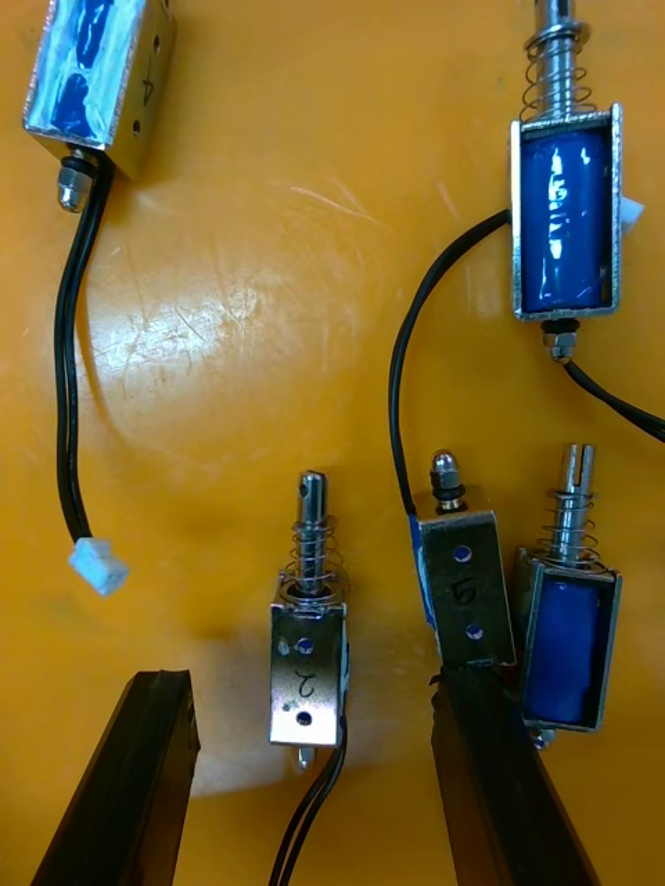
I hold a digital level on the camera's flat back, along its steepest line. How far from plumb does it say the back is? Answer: About 79 deg
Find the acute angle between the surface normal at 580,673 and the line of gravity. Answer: About 6 deg
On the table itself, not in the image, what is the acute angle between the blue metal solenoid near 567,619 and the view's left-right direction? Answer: About 86 deg
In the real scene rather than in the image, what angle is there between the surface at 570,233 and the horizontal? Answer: About 14 deg
